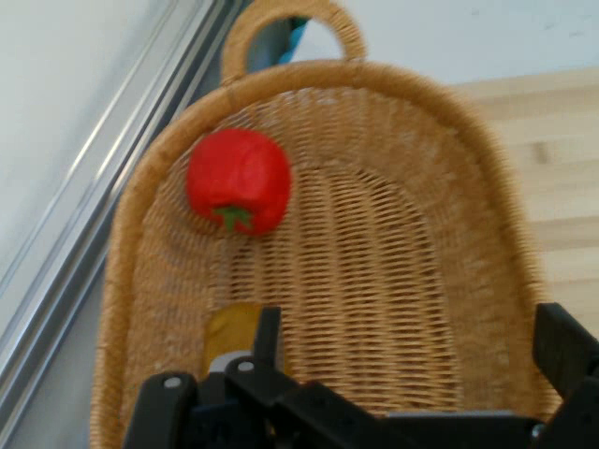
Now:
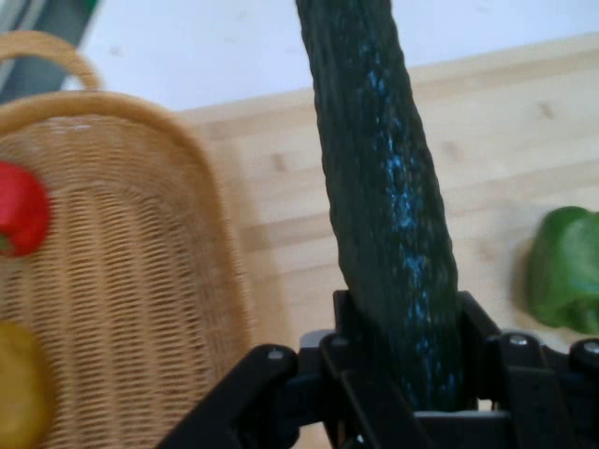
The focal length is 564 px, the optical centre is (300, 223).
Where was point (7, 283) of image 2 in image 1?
[235, 262]
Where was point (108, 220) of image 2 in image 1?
[342, 203]
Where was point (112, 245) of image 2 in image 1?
[347, 231]
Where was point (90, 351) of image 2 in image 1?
[323, 345]
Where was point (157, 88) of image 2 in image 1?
hidden
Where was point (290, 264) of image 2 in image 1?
[551, 275]
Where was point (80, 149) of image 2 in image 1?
[319, 124]
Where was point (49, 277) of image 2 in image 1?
[279, 259]
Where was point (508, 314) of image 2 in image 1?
out of view
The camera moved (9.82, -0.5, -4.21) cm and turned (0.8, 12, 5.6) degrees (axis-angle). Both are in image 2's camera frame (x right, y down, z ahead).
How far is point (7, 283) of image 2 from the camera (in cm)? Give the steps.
Same point in image 1: (235, 262)
Lens distortion: small
Corrected for the turn = (235, 262) rotated by (-0.8, -12, -5.6) degrees = (115, 284)
Disparity in x = 115 - 7 = 108 px
Pixels from centre = 115 - 300 = -185 px
Depth = (focal length * move right - pixels from centre * move ahead) / disparity = (564 * 9.82 - (-185) * (-4.21)) / 108 = (5538.48 - 778.85) / 108 = 4759.63 / 108 = 44.1 cm
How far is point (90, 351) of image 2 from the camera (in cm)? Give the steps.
Same point in image 1: (323, 345)
Lens distortion: small
Corrected for the turn = (323, 345) rotated by (-0.8, -12, -5.6) degrees = (217, 358)
Disparity in x = 217 - 90 = 127 px
Pixels from centre = 217 - 300 = -83 px
Depth = (focal length * move right - pixels from centre * move ahead) / disparity = (564 * 9.82 - (-83) * (-4.21)) / 127 = (5538.48 - 349.43) / 127 = 5189.05 / 127 = 40.9 cm
